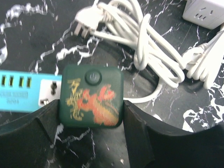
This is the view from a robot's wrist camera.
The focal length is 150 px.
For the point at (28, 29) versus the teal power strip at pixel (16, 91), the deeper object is the point at (28, 29).
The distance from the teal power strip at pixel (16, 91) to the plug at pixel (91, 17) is 13.9 cm.
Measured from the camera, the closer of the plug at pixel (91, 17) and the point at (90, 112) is the point at (90, 112).
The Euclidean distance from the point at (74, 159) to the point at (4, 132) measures 15.7 cm.
